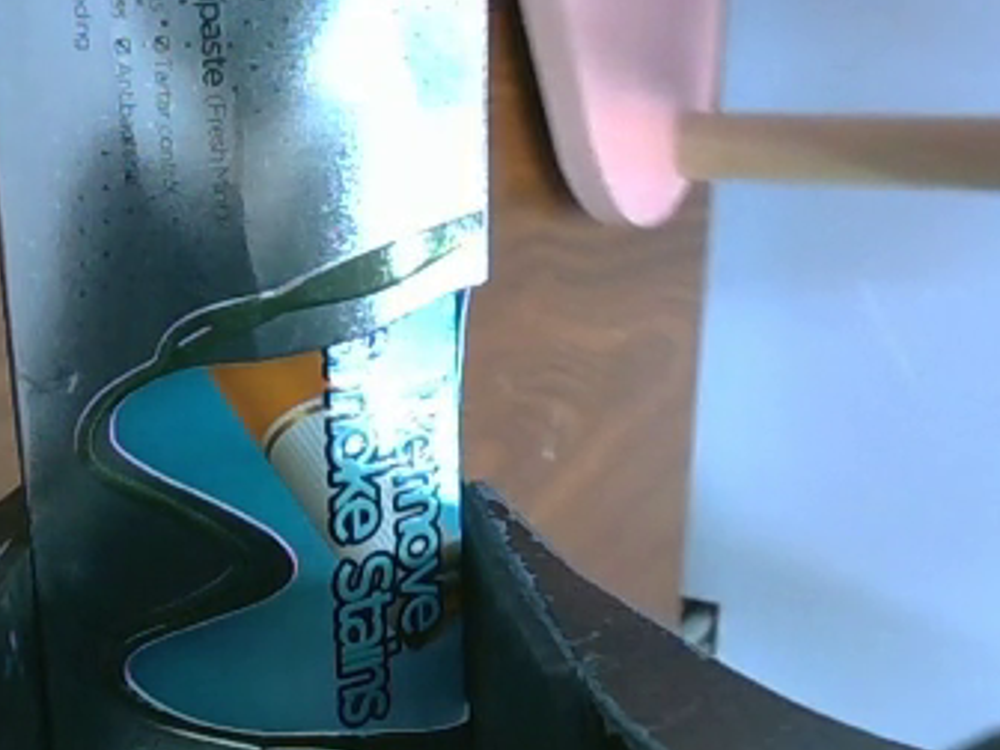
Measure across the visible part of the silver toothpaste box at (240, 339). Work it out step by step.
Physical size: about 4.1 cm
Opposite edges: (13, 351), (462, 328)
Size in the image = sqrt((462 - 13)^2 + (351 - 328)^2) = 450 px
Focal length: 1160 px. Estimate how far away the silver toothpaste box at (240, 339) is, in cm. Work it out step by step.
Distance = focal length * physical size / size in the image = 1160 * 4.1 / 450 = 10.6 cm
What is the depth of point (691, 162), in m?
0.507
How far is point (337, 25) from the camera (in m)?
0.101
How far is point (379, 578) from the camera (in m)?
0.114
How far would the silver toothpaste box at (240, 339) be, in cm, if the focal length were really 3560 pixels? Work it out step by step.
Distance = focal length * physical size / size in the image = 3560 * 4.1 / 450 = 32.4 cm
